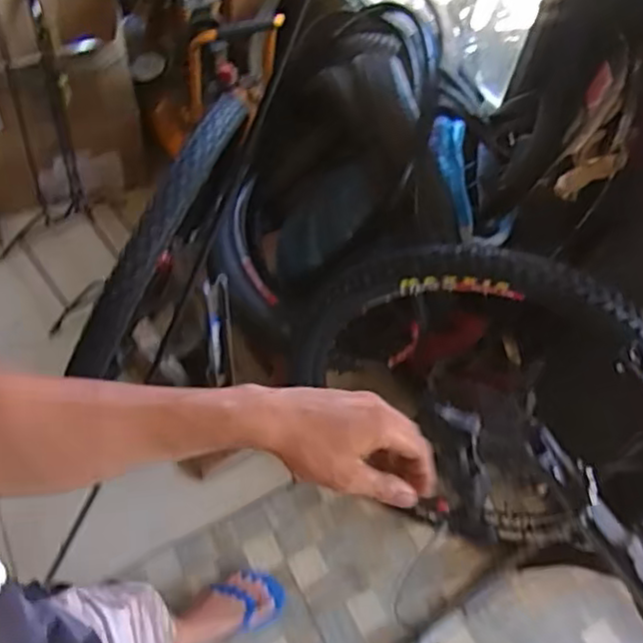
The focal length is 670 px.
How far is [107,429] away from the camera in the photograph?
47.8 centimetres

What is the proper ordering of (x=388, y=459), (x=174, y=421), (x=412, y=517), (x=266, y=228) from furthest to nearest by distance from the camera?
(x=266, y=228) → (x=412, y=517) → (x=388, y=459) → (x=174, y=421)

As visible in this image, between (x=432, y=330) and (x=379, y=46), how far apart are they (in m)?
0.62

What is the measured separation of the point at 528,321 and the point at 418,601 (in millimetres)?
605

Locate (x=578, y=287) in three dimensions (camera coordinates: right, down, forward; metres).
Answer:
(0.372, -0.051, 0.984)

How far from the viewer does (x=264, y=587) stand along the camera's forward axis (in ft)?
4.48

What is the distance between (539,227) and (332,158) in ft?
2.02

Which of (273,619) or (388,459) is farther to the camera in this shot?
(273,619)

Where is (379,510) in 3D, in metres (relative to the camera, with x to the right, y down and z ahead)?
(0.126, 0.409, 1.503)

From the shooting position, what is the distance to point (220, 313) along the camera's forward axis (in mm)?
1309

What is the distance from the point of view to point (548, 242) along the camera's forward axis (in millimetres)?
1097

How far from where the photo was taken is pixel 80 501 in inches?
45.91

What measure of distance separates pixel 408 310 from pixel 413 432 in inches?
27.37

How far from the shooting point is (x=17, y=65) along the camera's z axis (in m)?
1.47

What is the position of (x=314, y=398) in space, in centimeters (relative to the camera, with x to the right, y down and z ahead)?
(-0.6, 5.8, 52.0)

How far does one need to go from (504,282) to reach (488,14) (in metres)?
1.23

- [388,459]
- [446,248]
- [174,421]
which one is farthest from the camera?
[446,248]

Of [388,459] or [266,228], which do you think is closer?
[388,459]

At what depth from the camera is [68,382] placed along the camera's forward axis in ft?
1.61

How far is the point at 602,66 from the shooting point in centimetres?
106.7

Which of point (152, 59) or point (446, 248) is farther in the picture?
point (152, 59)

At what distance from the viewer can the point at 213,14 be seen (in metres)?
1.62

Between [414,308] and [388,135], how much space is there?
0.39 m
